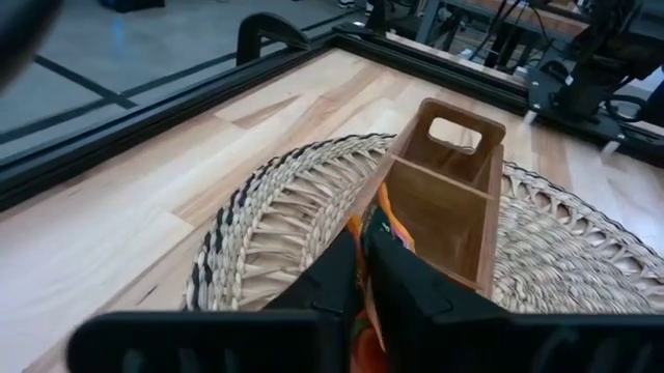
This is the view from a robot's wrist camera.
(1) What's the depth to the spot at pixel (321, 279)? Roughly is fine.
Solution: 7 cm
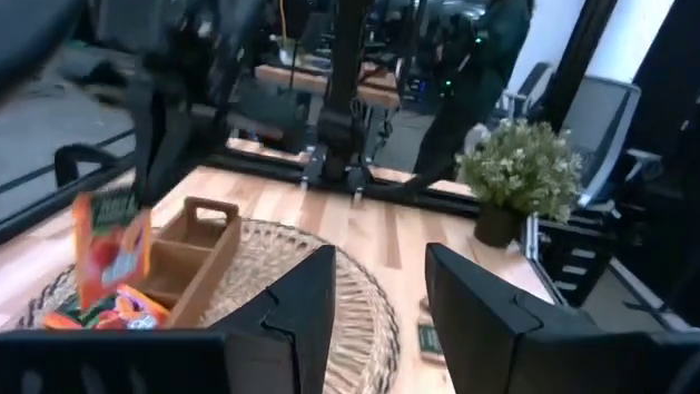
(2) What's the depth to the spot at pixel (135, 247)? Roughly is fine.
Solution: 28 cm
